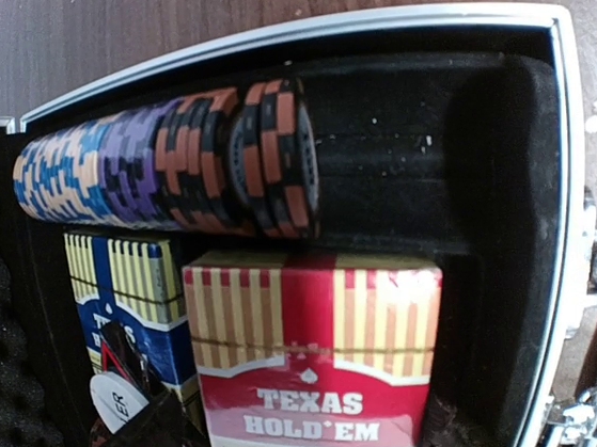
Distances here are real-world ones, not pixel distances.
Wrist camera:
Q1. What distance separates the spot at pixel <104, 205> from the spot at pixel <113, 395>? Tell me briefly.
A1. Around 80 mm.

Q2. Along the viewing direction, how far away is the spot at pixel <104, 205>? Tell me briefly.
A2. Estimated at 97 mm.

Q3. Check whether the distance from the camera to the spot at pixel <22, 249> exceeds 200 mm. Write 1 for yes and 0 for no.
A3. 0

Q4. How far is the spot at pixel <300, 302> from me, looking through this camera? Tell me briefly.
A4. Maybe 86 mm.

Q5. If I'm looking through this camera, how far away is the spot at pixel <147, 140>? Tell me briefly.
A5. 83 mm or so.

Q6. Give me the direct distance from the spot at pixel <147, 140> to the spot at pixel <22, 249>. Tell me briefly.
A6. Just about 109 mm.

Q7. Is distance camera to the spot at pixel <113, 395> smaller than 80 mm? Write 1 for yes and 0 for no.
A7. 0

